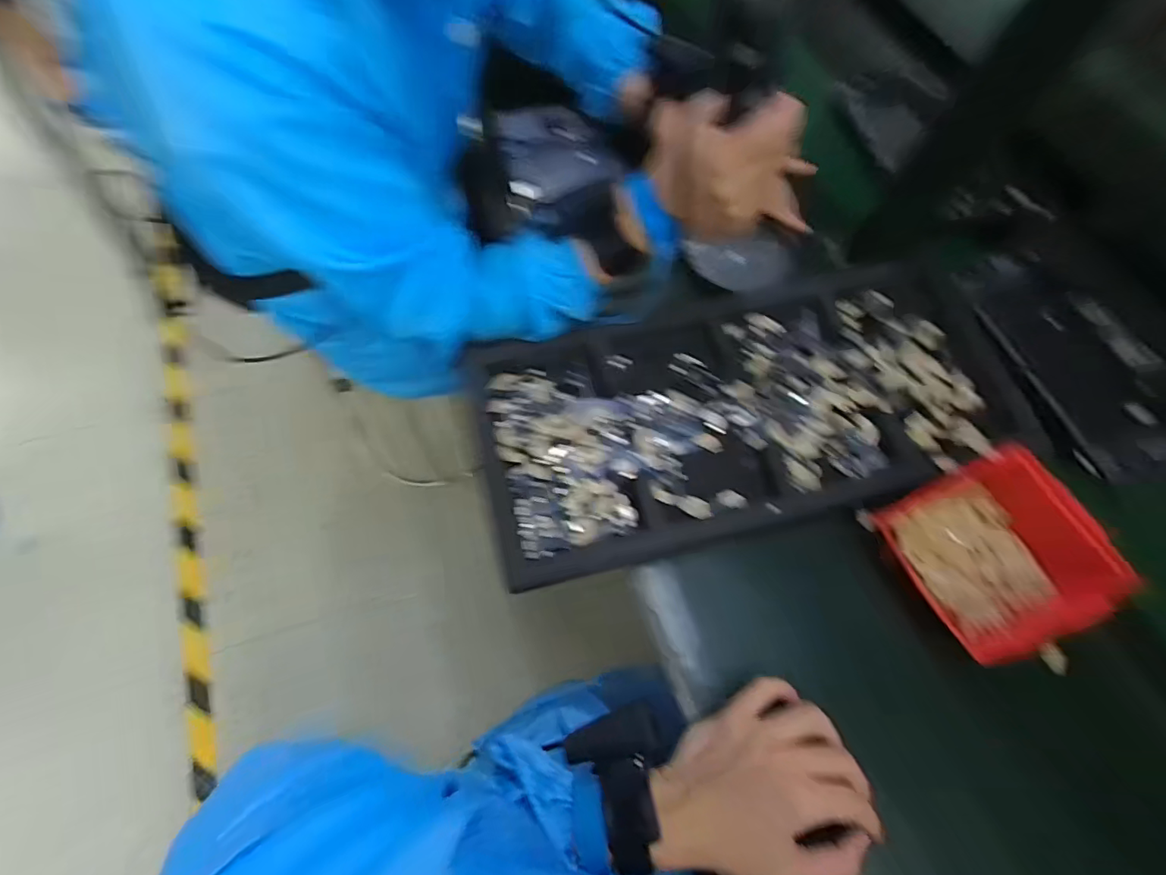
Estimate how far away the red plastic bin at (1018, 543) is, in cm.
40.6
